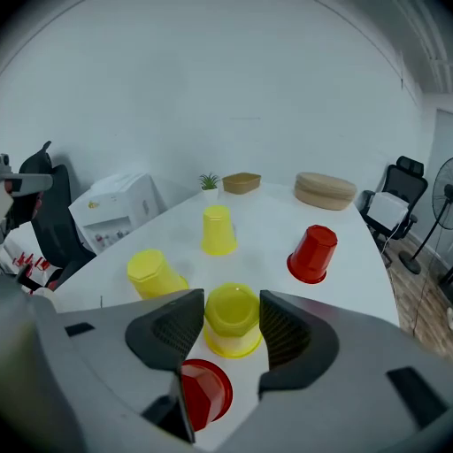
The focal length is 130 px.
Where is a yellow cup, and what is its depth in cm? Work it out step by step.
Position in the image: (219, 241)
Endpoints: (219, 205), (219, 255)
Size in pixels = 255 - 205 = 50 px
True size ≈ 9.3 cm
Distance = focal length · true size / size in pixels = 130 · 9.3 / 50 = 24.2 cm
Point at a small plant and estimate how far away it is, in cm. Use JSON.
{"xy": [210, 180], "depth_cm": 43.3}
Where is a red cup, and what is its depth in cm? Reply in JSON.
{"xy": [308, 263], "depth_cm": 18.4}
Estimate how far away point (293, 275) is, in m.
0.21
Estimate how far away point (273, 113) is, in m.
0.59
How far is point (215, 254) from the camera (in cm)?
25.1
